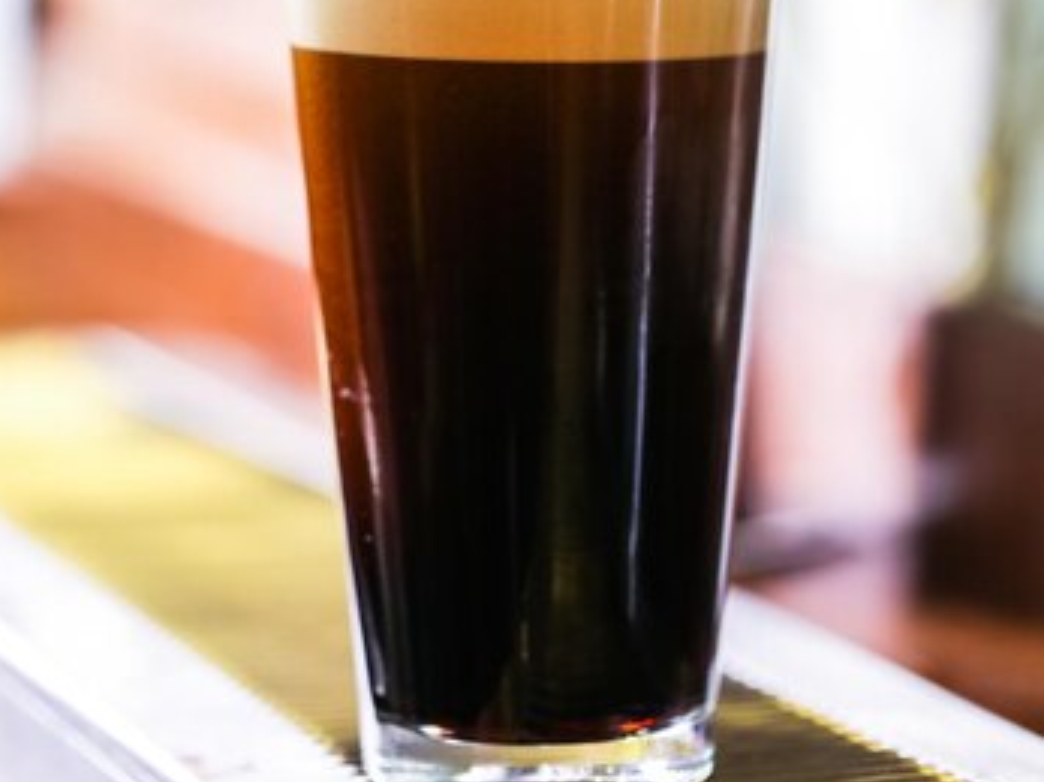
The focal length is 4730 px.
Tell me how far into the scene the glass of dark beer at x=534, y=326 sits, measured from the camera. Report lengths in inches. 31 in
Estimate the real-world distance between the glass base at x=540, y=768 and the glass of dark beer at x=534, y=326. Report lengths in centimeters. 8 cm
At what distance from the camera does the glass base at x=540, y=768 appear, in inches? 32 in
